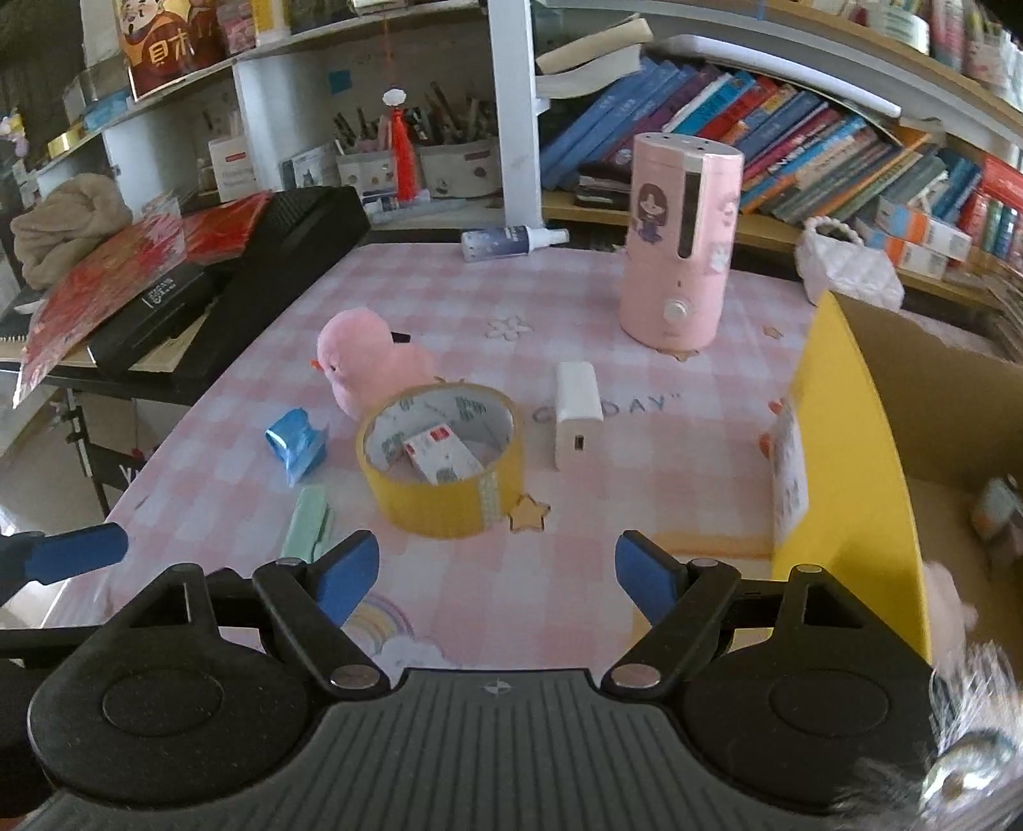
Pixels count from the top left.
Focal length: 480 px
**If a function returns true when its first argument is nearer the camera, does `check(the pink humidifier, the spray bottle near (x=505, y=243))` return true?**
yes

**Which edge of the photo, left or right, is the open yellow cardboard box near (x=851, y=448) nearer to?**
right

**If the items were listed from top to bottom as they appear in the image, would the tape roll come before the spray bottle near (x=505, y=243)?**
no

**If the pink humidifier started tipping sideways toward the tape roll, which side of the pink humidifier, right or left as the camera sees it, would need a brace?**
left

**If the camera turned away from the mint case near (x=306, y=524) by mistake, from which edge of the view would the mint case near (x=306, y=524) leave, left or right?**
left

**If you had to point to where the pink humidifier isn't, would you point right or left of centre?**
left

